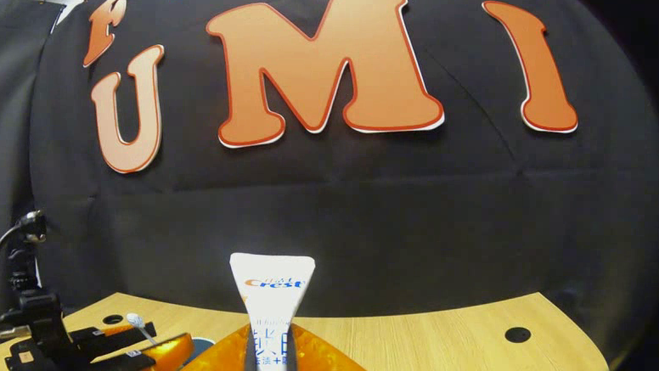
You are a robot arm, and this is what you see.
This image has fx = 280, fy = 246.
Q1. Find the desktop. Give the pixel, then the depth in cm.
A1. (x=442, y=370), 28.4 cm

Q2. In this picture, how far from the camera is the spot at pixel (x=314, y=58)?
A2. 38.5 cm

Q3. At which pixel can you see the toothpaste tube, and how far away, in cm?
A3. (x=271, y=320), 12.3 cm

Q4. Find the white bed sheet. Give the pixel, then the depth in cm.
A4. Not in frame

